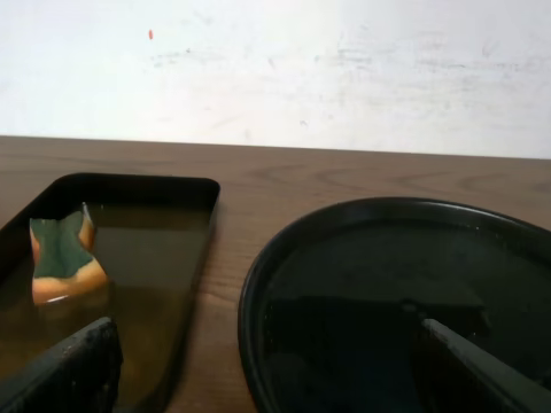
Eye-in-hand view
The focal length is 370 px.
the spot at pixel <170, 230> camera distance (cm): 40.1
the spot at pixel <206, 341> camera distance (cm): 28.7
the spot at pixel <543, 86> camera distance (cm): 55.8
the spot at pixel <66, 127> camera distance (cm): 60.3
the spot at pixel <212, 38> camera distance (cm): 52.8
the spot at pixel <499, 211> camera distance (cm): 46.9
